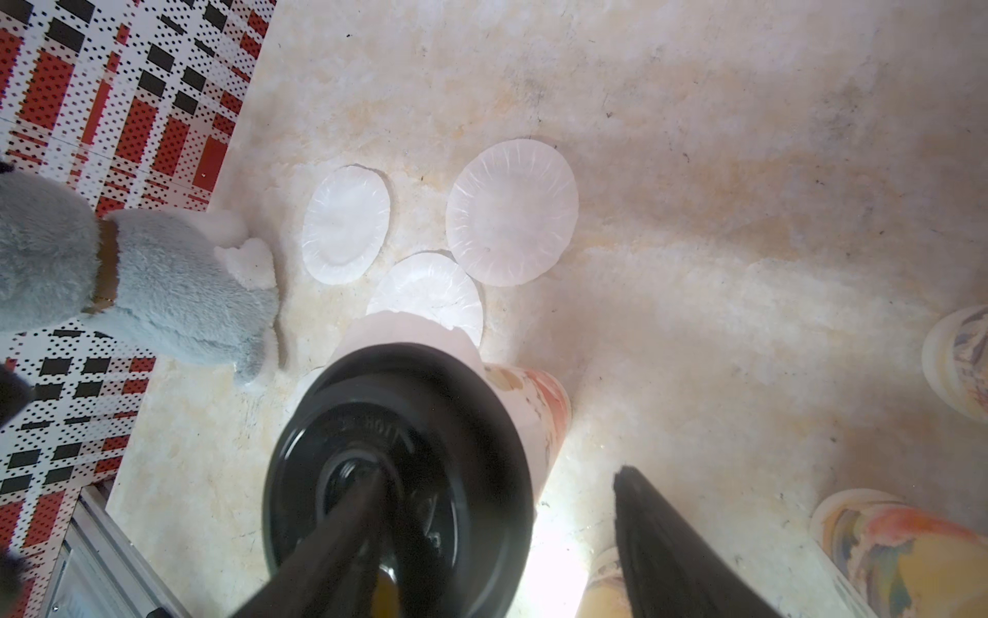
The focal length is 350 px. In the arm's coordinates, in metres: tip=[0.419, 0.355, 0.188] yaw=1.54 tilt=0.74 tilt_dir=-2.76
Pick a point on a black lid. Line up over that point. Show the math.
Black lid: at (454, 423)
Going straight down, the gripper lands at: (499, 501)
Offset right in the picture ≈ -0.009 m
Offset up in the picture ≈ 0.021 m
Picture right, in the arm's axes = (cos(yaw), sin(yaw)) = (cos(1.54), sin(1.54)) = (0.031, 1.000)
Picture up, in the arm's axes = (-sin(yaw), cos(yaw)) = (-1.000, 0.031)
Move = offset right × picture right + offset up × picture up = -0.009 × (0.031, 1.000) + 0.021 × (-1.000, 0.031) = (-0.021, -0.008) m
Target = tip + move = (0.419, 0.355) + (-0.021, -0.008) = (0.398, 0.347) m
Length of the move = √((-0.021)² + (-0.008)²) = 0.022 m
Lined up before the move (within 0.02 m)? 0.022 ≥ 0.02, so no
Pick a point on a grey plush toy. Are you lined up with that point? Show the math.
Grey plush toy: at (159, 277)
Going straight down, the gripper lands at: (499, 501)
Offset right in the picture ≈ -0.334 m
Offset up in the picture ≈ 0.108 m
Picture right, in the arm's axes = (cos(yaw), sin(yaw)) = (cos(1.54), sin(1.54)) = (0.031, 1.000)
Picture up, in the arm's axes = (-sin(yaw), cos(yaw)) = (-1.000, 0.031)
Move = offset right × picture right + offset up × picture up = -0.334 × (0.031, 1.000) + 0.108 × (-1.000, 0.031) = (-0.118, -0.331) m
Target = tip + move = (0.419, 0.355) + (-0.118, -0.331) = (0.301, 0.024) m
Length of the move = √((-0.118)² + (-0.331)²) = 0.351 m
Lined up (within 0.02 m)? 0.351 ≥ 0.02, so no
